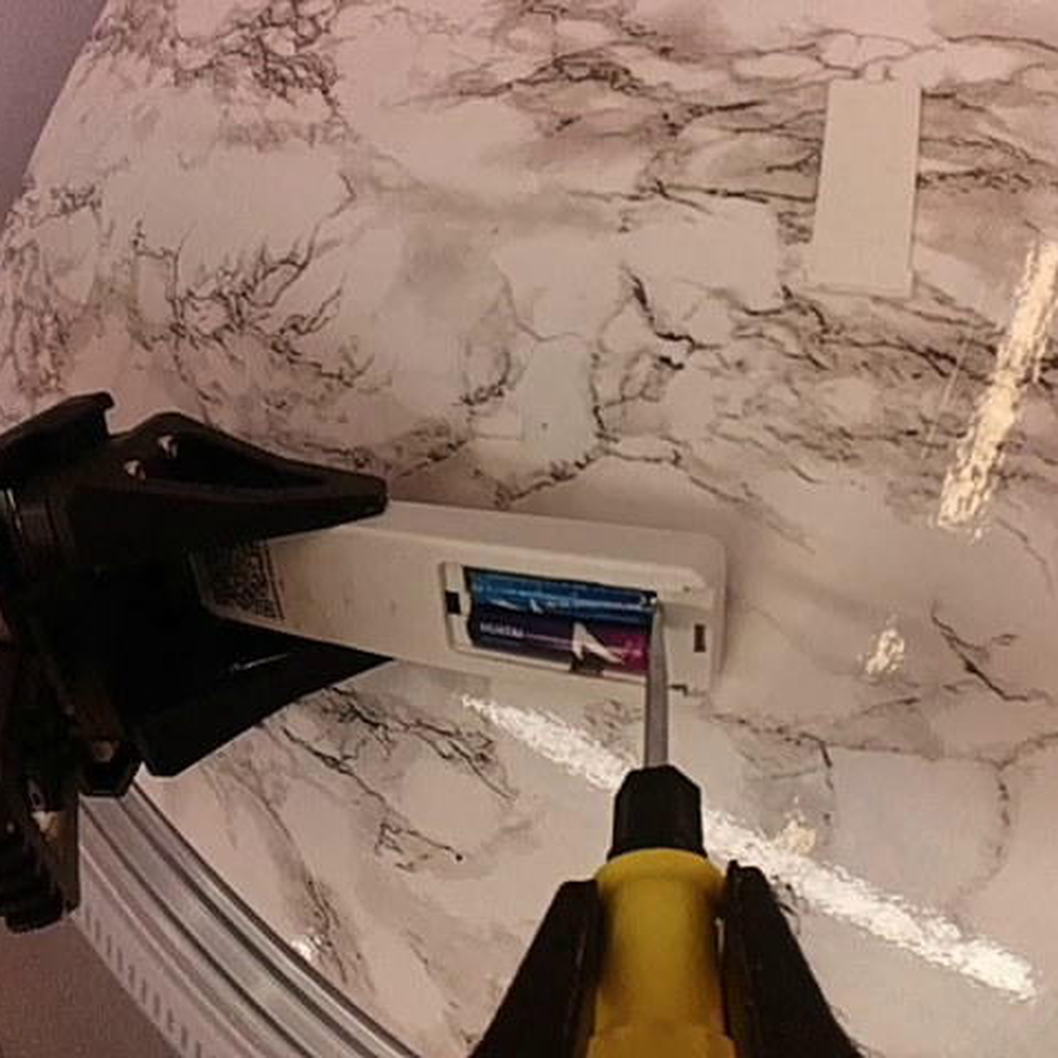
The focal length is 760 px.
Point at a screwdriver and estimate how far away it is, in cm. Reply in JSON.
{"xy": [660, 1008], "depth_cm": 7.2}
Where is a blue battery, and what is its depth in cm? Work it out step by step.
Position in the image: (576, 600)
Edges: (468, 586), (652, 610)
Apparent size = √((652 − 468)² + (610 − 586)²) = 186 px
Real size ≈ 4.1 cm
Depth = focal length × real size ÷ apparent size = 760 × 4.1 ÷ 186 = 16.8 cm
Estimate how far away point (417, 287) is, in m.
0.22
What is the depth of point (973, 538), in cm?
15.6
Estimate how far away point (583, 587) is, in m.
0.16
